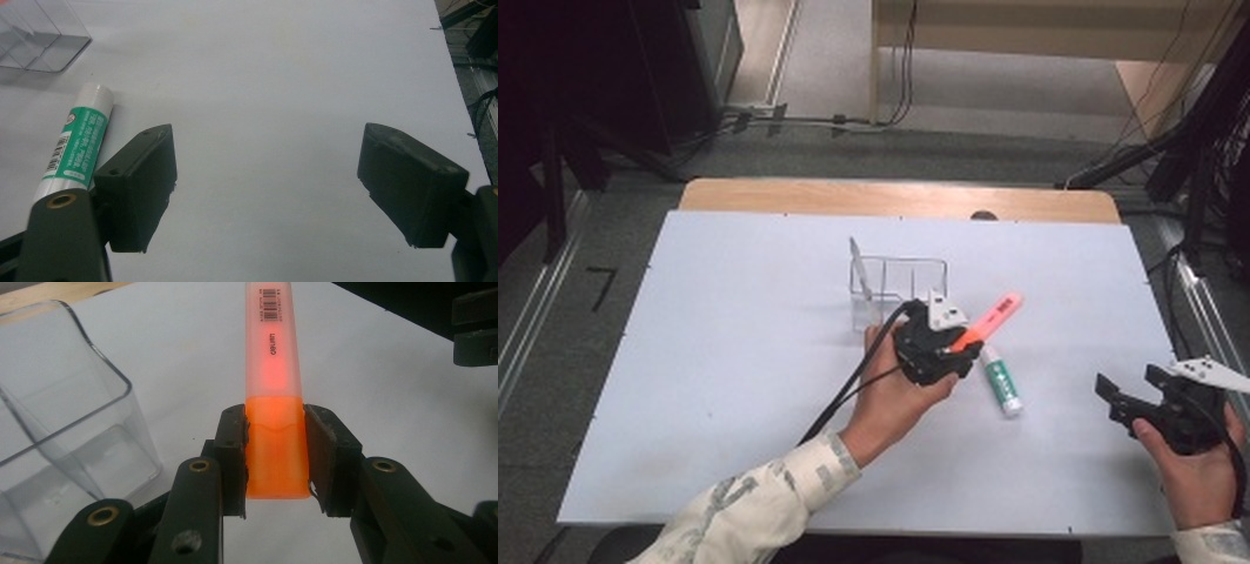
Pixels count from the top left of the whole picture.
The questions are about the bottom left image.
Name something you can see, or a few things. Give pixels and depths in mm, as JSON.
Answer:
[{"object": "container", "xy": [64, 428], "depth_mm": 100}, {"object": "highlighter", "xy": [273, 370], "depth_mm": 96}]

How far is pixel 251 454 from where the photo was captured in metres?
0.085

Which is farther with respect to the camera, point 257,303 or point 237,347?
point 237,347

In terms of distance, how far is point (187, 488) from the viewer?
2.44 inches

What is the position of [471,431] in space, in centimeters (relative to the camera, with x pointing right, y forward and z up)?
(20.5, 23.3, -0.8)

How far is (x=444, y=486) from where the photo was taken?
19.8 centimetres

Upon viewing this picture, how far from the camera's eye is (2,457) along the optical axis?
0.571 feet

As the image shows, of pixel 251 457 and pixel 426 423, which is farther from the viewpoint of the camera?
pixel 426 423

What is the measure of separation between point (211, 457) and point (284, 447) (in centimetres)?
2.5

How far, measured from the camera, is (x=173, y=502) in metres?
0.058

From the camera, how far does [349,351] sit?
28.4cm

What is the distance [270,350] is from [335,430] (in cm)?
4.2

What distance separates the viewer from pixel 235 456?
0.073 metres

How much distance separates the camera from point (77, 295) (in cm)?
32.8

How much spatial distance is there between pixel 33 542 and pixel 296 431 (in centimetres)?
16.8

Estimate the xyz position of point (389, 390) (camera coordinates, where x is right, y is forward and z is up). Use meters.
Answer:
(0.140, 0.254, 0.033)

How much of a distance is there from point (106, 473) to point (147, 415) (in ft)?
0.181

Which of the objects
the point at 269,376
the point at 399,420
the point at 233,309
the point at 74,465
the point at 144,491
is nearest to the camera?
the point at 269,376
